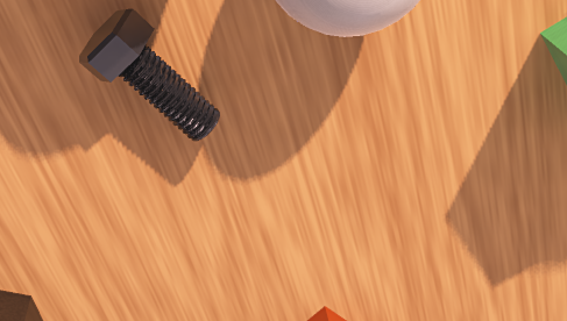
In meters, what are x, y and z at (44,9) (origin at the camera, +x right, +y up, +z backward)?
(-0.087, 0.055, -0.256)

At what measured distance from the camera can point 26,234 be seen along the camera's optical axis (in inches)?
12.01

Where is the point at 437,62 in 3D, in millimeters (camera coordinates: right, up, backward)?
(59, 38, -288)

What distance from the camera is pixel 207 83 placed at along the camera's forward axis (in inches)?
11.00

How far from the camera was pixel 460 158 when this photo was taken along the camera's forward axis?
0.313m

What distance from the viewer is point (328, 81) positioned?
0.286m

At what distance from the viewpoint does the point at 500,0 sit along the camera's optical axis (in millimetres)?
278

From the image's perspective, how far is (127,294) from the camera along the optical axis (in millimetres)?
329

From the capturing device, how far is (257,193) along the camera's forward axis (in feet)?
1.014

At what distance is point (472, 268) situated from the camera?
13.59 inches

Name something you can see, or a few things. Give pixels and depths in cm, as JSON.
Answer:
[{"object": "bolt", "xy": [147, 72], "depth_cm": 25.5}]
